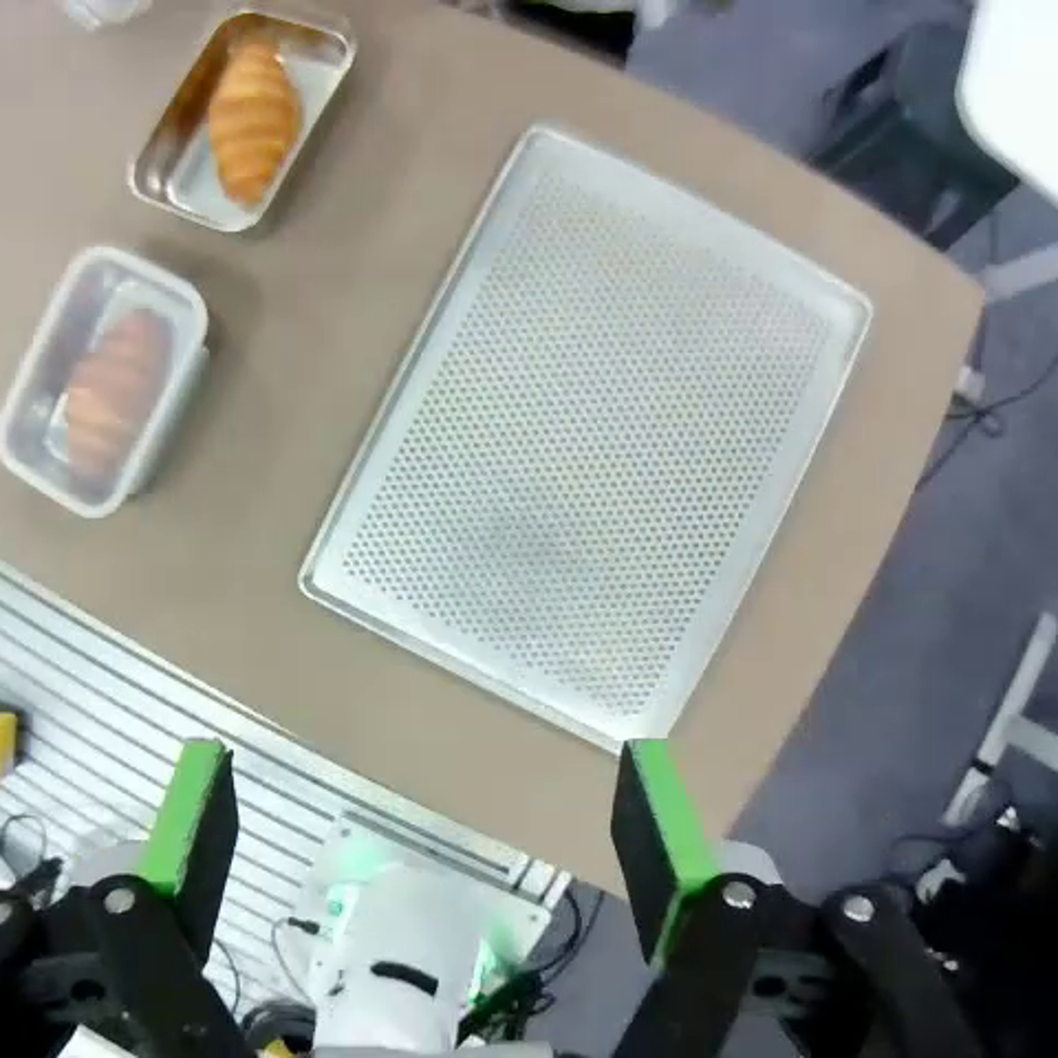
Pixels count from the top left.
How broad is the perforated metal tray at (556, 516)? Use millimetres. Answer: roughly 308 mm
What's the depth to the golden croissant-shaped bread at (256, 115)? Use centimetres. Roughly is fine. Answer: The golden croissant-shaped bread at (256, 115) sits about 55 cm away.
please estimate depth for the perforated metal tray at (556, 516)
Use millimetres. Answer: Its depth is about 592 mm.
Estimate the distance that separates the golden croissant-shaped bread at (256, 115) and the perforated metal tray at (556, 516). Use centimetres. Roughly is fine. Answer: Looks like 39 cm.
